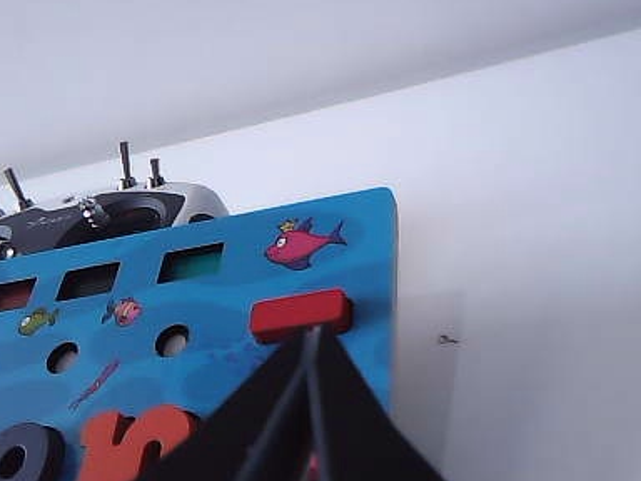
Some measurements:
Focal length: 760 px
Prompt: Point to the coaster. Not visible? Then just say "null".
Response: null

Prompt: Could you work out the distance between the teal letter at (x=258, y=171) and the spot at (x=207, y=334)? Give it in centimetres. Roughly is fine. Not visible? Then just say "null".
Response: null

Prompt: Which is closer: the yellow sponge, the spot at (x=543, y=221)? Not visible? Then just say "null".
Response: null

Prompt: Which sits in front relative to the camera, the spot at (x=511, y=92) or the small red bar? Not visible? Then just say "null".
Response: the small red bar

